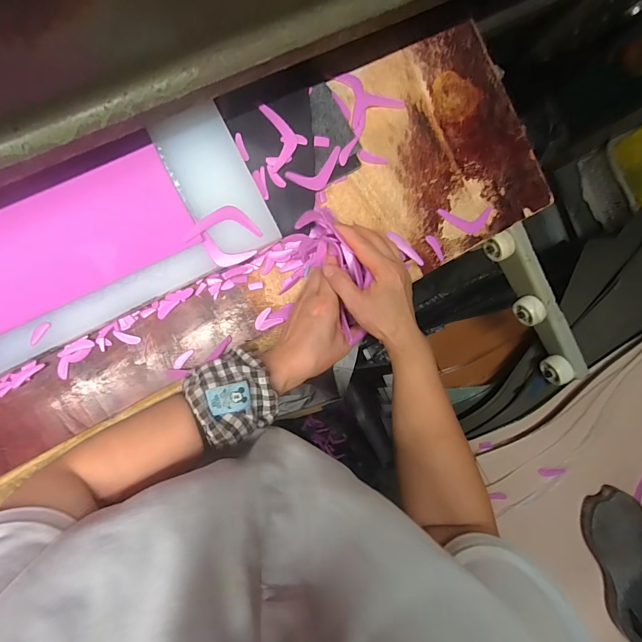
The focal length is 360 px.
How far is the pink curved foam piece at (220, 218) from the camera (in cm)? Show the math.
Endpoints: (191, 236), (262, 235)
Physical span ≈ 7.5 cm
Span in pixels = √((262 − 191)² + (236 − 235)²) = 71 px
Distance from the camera = focal length × physical span / span in pixels = 360 × 7.5 / 71 = 38.0 cm
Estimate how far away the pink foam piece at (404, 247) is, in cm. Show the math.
Endpoints: (389, 231), (422, 266)
Physical span ≈ 6.0 cm
Span in pixels = √((422 − 389)² + (266 − 231)²) = 48 px
Distance from the camera = focal length × physical span / span in pixels = 360 × 6.0 / 48 = 45.0 cm
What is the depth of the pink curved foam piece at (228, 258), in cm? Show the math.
Endpoints: (202, 234), (256, 253)
Physical span ≈ 6.1 cm
Span in pixels = √((256 − 202)² + (253 − 234)²) = 57 px
Distance from the camera = focal length × physical span / span in pixels = 360 × 6.1 / 57 = 38.5 cm
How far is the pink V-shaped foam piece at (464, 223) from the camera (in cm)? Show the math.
Endpoints: (437, 212), (492, 209)
Physical span ≈ 7.2 cm
Span in pixels = √((492 − 437)² + (212 − 209)²) = 55 px
Distance from the camera = focal length × physical span / span in pixels = 360 × 7.2 / 55 = 47.1 cm
